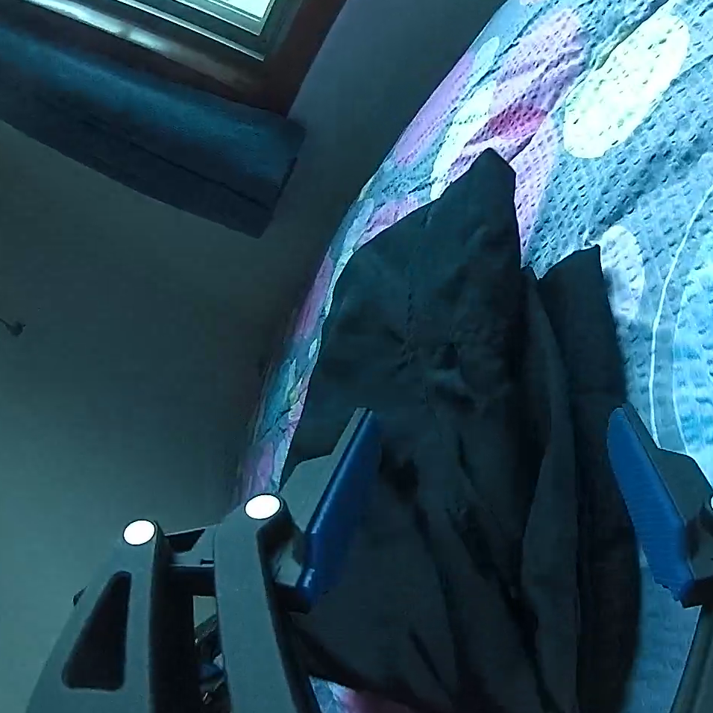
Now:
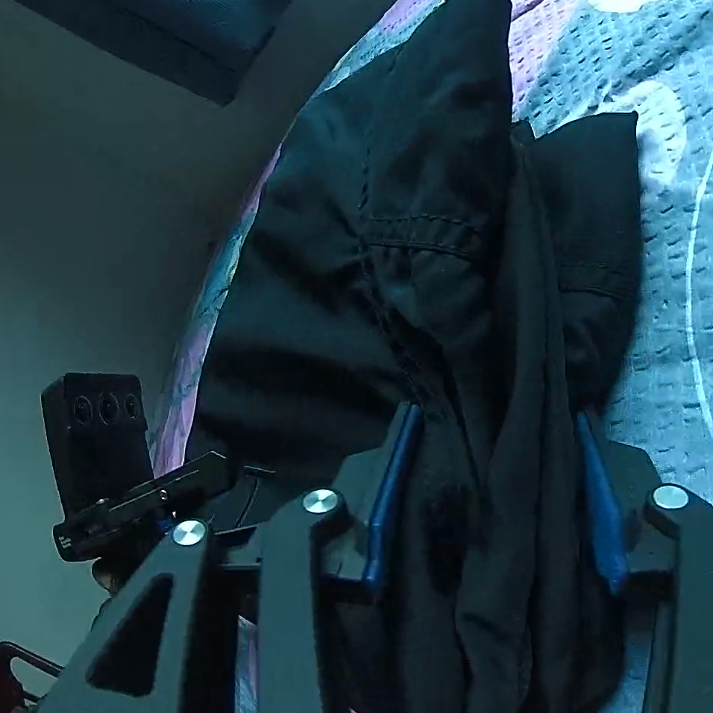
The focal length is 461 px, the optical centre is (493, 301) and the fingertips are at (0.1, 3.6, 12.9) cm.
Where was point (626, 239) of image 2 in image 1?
[608, 357]
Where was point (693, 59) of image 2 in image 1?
[647, 201]
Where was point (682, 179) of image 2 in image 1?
[642, 314]
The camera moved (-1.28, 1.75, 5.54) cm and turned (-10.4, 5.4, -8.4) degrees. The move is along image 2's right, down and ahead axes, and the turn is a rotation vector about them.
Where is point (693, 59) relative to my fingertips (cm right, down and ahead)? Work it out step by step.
Same point in image 1: (647, 201)
Lens distortion: too large to triangulate
Estimated depth ≈ 14.0 cm
Right of the camera ≈ 7.3 cm
Down from the camera ≈ -8.9 cm
From the fingertips = (right, down, depth) - fingertips = (7.3, -8.9, 14.0) - (0.1, 3.6, 12.9) = (7.2, -12.5, 1.1) cm
Between the fingers? no
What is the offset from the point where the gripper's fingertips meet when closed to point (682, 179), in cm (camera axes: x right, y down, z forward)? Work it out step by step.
Same point in image 1: (642, 314)
Lens distortion: too large to triangulate
Estimated depth ≈ 13.1 cm
Right of the camera ≈ 5.9 cm
Down from the camera ≈ -3.8 cm
From the fingertips = (right, down, depth) - fingertips = (5.9, -3.8, 13.1) - (0.1, 3.6, 12.9) = (5.8, -7.4, 0.2) cm
Between the fingers? no
